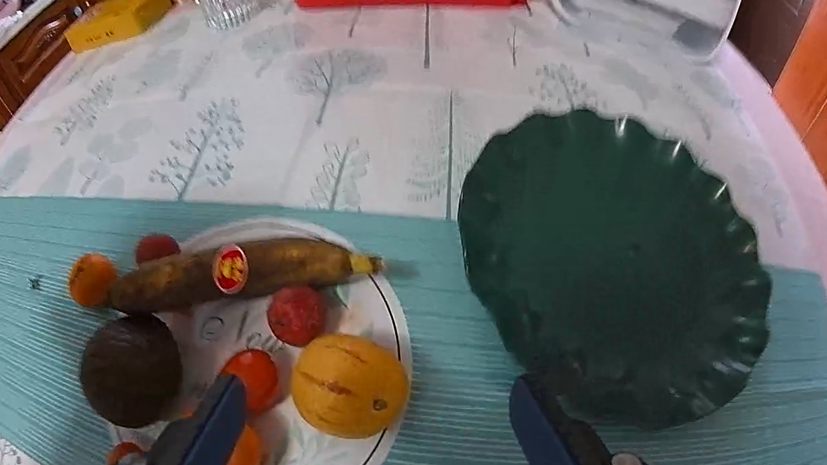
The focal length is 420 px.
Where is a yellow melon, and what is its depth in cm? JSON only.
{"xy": [348, 386], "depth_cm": 17.3}
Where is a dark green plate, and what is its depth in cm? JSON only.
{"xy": [616, 273], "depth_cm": 23.5}
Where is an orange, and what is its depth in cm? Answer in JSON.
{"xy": [92, 275], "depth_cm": 23.5}
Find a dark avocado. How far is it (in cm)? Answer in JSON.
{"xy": [130, 370], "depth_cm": 18.1}
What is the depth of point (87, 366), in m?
0.178
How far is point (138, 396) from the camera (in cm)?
18.1
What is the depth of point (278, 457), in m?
0.204
